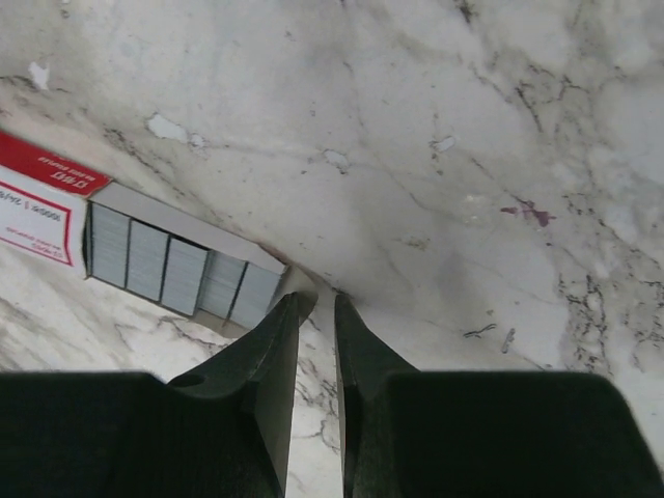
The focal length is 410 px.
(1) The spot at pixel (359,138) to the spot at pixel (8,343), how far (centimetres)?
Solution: 22.2
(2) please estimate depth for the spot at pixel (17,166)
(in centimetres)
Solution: 13.0
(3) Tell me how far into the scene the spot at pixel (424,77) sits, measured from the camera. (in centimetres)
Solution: 10.4
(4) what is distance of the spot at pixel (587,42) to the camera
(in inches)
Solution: 3.7
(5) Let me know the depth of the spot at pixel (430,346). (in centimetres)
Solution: 15.6
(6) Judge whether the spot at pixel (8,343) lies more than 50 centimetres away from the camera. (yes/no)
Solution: no
